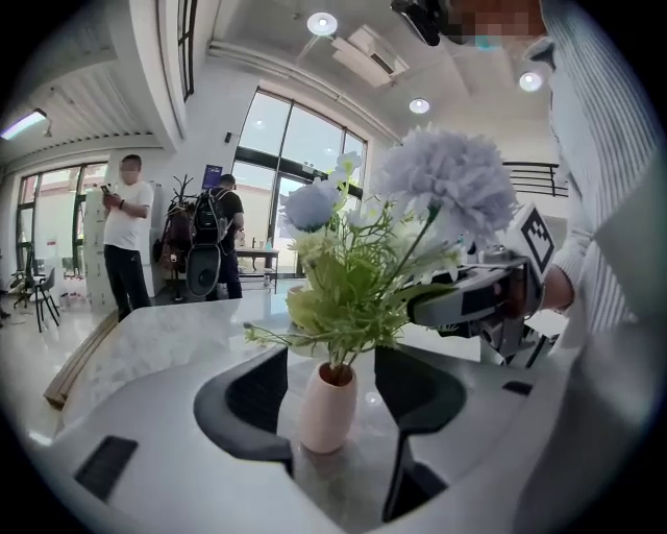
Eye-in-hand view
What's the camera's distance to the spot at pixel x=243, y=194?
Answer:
2855 millimetres
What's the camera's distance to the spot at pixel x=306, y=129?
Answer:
3253 millimetres
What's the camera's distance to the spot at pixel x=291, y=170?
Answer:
3239 millimetres
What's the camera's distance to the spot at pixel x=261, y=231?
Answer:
3222 millimetres
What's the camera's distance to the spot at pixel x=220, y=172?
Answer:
2248 millimetres
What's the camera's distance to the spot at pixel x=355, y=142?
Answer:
4179 millimetres
